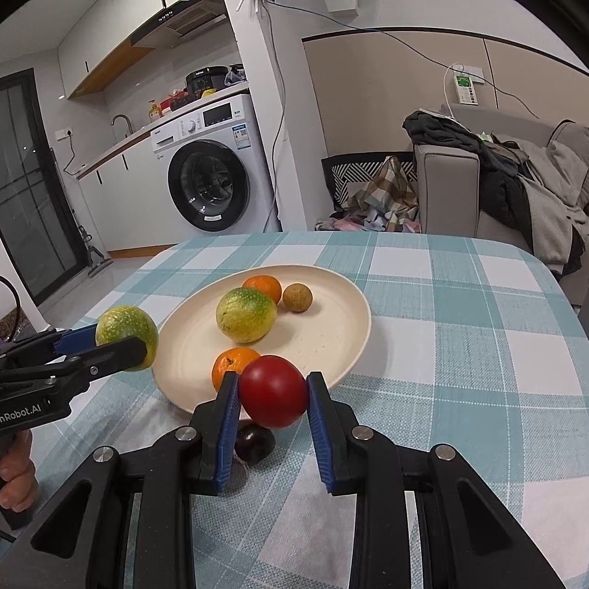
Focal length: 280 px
Range to the glossy red tomato near x=272, y=389?
[A] 5 centimeters
[B] 3 centimeters
[C] 7 centimeters
[D] 10 centimeters
[D] 10 centimeters
For a two-finger grasp, how wide is the glossy red tomato near x=272, y=389?
3 centimeters
Figure out whether the washing machine near x=210, y=152 or the cream plate near x=325, y=338 is nearer the camera.
[A] the cream plate
[B] the washing machine
[A] the cream plate
